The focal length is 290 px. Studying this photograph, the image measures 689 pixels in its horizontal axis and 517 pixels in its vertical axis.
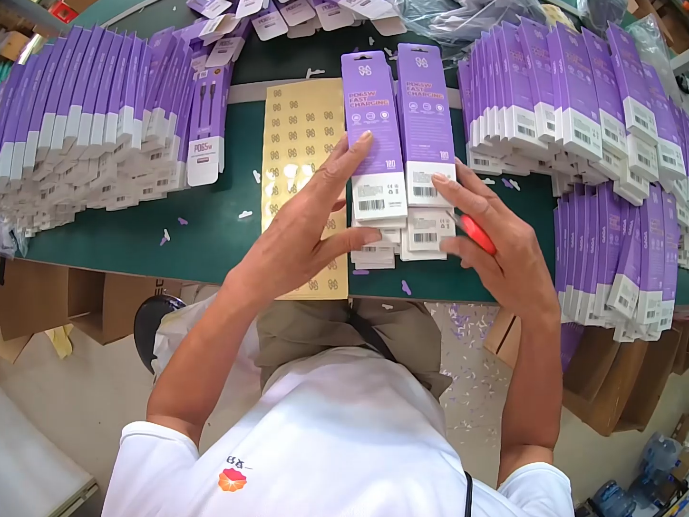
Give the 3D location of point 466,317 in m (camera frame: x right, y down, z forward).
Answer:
(0.513, 0.246, 1.129)

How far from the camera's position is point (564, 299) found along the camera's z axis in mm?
344

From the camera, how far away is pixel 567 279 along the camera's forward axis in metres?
0.340

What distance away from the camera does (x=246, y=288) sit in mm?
276

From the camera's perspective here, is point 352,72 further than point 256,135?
No

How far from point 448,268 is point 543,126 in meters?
0.242

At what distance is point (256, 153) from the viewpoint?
0.406 m

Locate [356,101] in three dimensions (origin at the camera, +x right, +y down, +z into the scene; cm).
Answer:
(1.2, -16.5, 27.5)

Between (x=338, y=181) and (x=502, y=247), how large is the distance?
166 millimetres

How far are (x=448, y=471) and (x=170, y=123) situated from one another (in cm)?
57.3

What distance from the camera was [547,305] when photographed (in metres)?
0.245

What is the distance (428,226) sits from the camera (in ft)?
0.955

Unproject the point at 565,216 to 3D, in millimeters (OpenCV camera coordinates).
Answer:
(337, -68, 348)

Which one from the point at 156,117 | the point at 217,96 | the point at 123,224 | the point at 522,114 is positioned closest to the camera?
the point at 522,114

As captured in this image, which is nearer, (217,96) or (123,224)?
(217,96)

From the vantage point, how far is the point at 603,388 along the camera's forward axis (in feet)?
2.358

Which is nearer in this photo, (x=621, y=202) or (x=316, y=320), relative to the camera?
(x=621, y=202)

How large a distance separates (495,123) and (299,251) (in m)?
0.287

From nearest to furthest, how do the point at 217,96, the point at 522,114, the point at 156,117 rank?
the point at 522,114, the point at 156,117, the point at 217,96

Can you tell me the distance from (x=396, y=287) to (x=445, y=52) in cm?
40.8

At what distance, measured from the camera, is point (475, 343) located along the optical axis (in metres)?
1.116

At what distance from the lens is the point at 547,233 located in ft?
1.247

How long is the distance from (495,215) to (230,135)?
39.7 centimetres
